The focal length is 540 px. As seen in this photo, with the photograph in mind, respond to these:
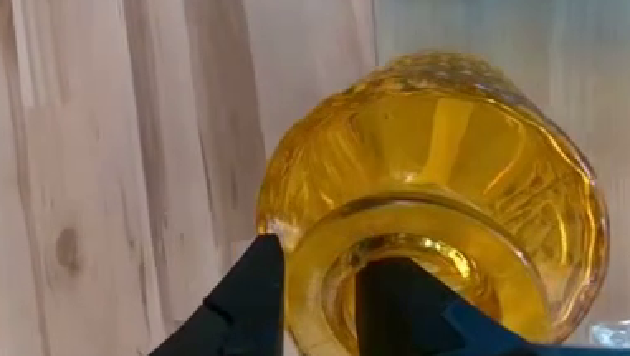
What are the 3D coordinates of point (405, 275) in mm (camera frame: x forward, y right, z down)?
(87, 14, 15)

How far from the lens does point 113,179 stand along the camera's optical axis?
37.1cm

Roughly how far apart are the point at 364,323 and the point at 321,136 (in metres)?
0.04

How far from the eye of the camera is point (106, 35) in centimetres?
37.2

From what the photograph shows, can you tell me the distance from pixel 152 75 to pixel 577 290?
32.2 centimetres

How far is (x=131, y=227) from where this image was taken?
369 millimetres

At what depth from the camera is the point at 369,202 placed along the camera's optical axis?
101 mm

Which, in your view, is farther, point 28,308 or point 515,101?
point 28,308

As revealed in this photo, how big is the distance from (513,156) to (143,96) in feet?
1.03

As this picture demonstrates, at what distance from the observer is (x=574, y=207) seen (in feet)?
0.35

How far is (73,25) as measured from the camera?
37.4 centimetres

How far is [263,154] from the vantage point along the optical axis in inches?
14.26

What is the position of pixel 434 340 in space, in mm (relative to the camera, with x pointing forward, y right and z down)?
(67, 14, 20)

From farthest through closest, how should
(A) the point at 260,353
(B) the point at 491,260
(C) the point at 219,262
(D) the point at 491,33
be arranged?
(C) the point at 219,262 → (D) the point at 491,33 → (B) the point at 491,260 → (A) the point at 260,353

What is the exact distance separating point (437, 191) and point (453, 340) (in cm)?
4.1

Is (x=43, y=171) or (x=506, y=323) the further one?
(x=43, y=171)

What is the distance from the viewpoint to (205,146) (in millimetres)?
365

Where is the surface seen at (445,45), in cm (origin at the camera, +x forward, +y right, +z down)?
(20.9, 4.9, -5.1)

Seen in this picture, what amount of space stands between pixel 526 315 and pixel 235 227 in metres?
0.28

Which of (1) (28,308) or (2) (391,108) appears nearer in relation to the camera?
(2) (391,108)

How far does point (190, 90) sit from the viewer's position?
367 mm

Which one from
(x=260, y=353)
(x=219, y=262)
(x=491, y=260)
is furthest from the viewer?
(x=219, y=262)
